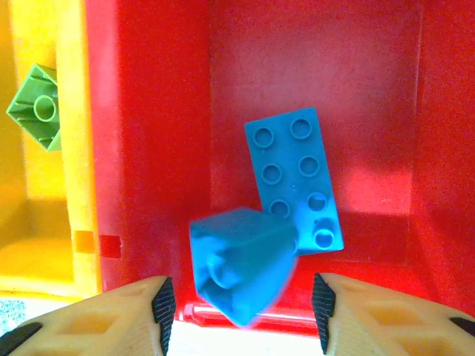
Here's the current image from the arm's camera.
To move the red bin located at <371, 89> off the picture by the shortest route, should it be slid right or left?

right

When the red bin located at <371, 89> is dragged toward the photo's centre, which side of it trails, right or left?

right

